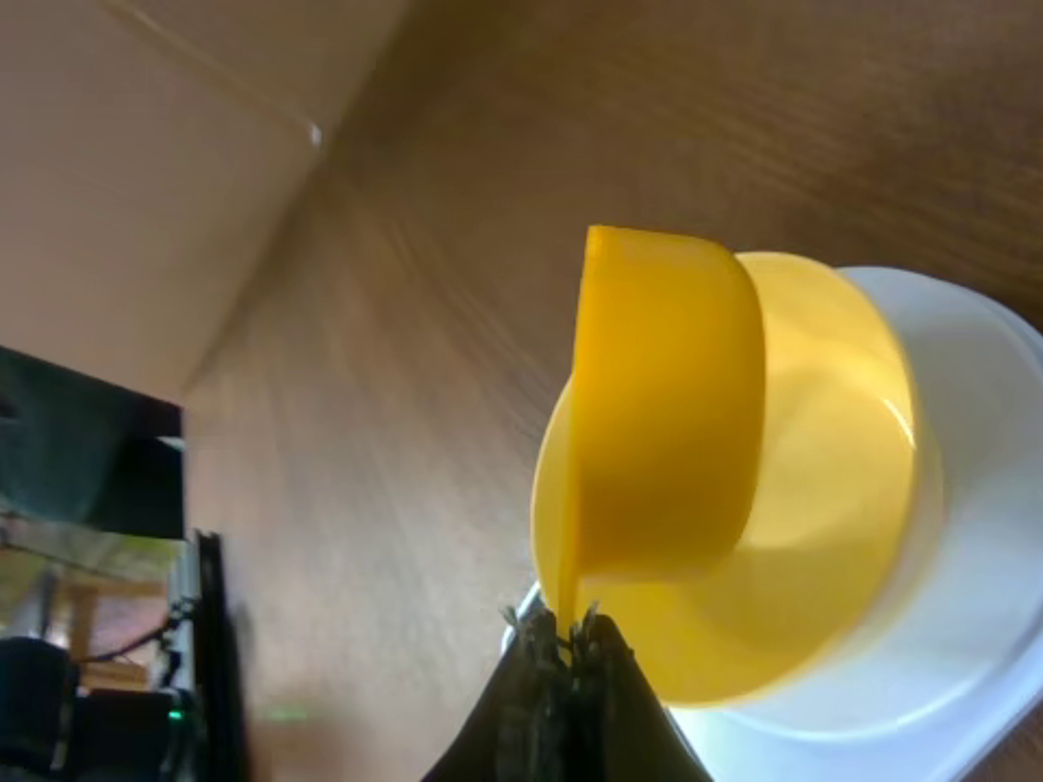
Q: Estimate the distance that separates the scoop @ [668, 329] and the scale @ [896, 715].
A: 12.9 cm
Q: How long is the scoop @ [668, 329], as best you can tell?
A: 5.6 cm
Q: Which is nearer to us in this shot, the scoop @ [668, 329] or the scale @ [896, 715]?
A: the scoop
